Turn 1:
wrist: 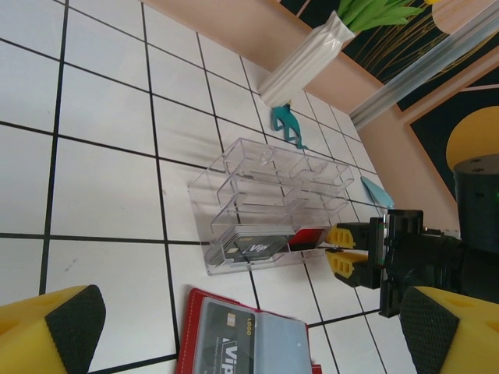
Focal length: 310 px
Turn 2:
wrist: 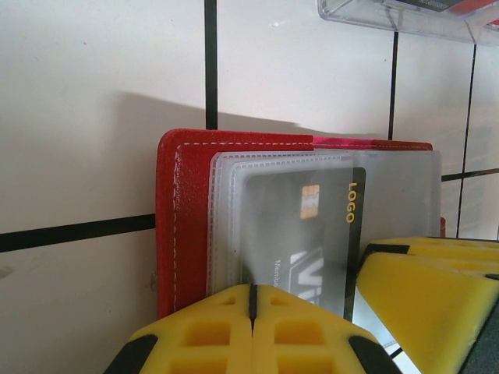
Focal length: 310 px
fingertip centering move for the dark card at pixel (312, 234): Right by 20 millimeters, then up by 12 millimeters
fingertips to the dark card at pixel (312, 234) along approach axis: 18 millimeters
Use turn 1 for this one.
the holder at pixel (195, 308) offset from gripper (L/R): Left by 49 millimeters
